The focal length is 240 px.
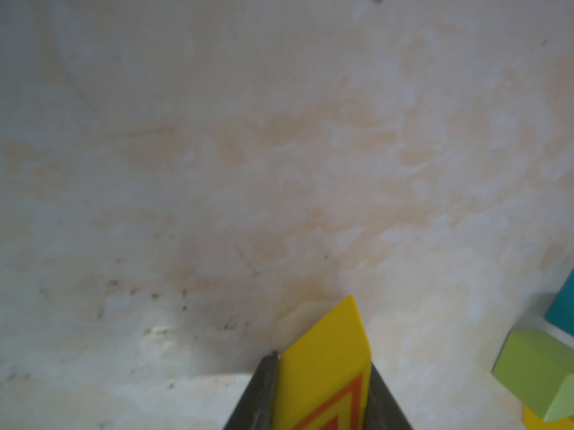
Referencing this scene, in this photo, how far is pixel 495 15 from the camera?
72mm

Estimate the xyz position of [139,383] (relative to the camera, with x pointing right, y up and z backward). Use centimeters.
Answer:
(-4.8, -5.2, -8.1)

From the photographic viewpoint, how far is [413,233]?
0.286 feet

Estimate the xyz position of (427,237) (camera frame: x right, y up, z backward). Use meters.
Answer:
(0.055, -0.008, -0.089)

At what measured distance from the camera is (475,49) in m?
0.073

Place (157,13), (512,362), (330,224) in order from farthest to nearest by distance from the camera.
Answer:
(512,362)
(330,224)
(157,13)

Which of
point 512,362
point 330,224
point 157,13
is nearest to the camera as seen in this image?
point 157,13

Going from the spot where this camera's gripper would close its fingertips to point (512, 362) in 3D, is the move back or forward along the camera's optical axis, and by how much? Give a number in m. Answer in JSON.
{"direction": "forward", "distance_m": 0.027}

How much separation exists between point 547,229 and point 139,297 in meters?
0.170

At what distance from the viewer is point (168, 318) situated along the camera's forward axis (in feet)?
0.253

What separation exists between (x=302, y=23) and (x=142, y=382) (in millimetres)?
111

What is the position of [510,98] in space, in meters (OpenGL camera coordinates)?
(0.080, 0.039, -0.080)

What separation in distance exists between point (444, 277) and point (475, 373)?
7.5 centimetres

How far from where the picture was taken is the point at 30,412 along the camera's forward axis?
77mm

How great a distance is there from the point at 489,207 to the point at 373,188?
56mm

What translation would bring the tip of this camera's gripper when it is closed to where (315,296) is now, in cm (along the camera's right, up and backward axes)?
(0.1, 2.8, 0.7)

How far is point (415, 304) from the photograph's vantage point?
97 mm

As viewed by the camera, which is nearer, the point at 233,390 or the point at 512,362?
the point at 233,390

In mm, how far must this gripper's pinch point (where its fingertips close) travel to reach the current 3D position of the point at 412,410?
76

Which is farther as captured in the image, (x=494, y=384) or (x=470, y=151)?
(x=494, y=384)

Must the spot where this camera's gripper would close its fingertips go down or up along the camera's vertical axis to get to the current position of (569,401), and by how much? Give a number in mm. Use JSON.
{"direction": "down", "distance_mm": 35}

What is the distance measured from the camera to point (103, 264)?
2.74 inches

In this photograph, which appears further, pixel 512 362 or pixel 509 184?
pixel 512 362

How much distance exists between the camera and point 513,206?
0.095 meters

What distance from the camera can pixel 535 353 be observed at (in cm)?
11.1

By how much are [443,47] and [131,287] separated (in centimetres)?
11.4

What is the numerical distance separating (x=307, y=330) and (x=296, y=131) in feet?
0.214
